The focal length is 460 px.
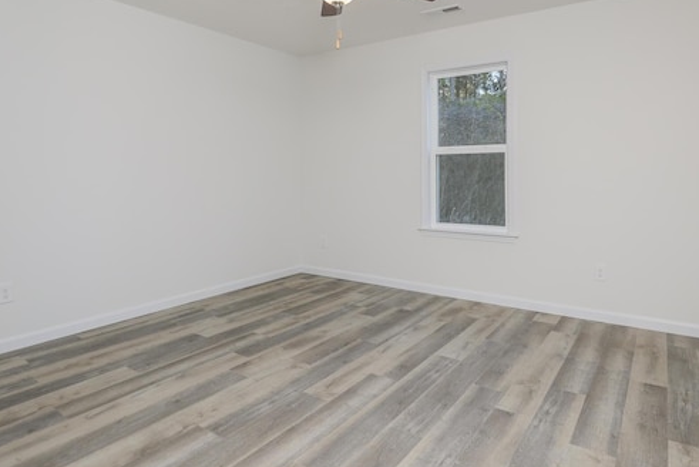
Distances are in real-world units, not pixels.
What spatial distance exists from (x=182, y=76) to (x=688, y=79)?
4.06 metres

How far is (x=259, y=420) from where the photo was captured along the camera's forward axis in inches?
89.8

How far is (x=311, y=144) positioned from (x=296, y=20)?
1.59m

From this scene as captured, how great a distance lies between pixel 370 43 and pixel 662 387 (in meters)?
3.88

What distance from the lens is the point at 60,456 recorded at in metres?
2.07

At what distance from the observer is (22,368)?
119 inches

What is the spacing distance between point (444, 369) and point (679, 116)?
8.05ft

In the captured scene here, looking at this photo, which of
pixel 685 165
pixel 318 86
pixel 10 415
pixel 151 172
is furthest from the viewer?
pixel 318 86

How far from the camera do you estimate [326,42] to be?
458 cm

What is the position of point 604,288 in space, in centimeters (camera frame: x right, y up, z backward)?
(202, -43, -347)

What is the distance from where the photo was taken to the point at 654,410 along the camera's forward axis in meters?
2.18

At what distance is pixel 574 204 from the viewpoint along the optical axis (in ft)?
11.7

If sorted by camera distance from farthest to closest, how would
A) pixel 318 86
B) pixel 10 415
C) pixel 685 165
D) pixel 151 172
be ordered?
pixel 318 86 → pixel 151 172 → pixel 685 165 → pixel 10 415

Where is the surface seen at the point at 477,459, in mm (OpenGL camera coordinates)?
(538, -939, -1897)

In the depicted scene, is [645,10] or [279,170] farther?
[279,170]

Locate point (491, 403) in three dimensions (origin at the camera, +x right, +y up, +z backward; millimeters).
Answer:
(741, -878, -2338)

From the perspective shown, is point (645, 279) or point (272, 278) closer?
point (645, 279)

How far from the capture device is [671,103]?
3.08m

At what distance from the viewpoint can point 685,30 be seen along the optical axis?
117 inches

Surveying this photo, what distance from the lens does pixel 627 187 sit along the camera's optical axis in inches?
130

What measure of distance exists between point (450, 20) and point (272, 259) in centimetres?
306

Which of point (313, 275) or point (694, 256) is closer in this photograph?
point (694, 256)

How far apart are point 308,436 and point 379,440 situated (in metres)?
0.33
